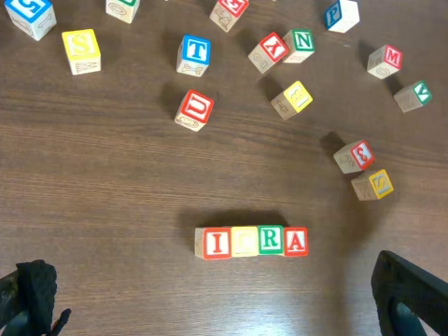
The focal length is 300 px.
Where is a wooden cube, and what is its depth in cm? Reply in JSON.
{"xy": [80, 43], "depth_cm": 29.4}
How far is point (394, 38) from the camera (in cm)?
48.1
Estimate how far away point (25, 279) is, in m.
0.080
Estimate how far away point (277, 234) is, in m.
0.325
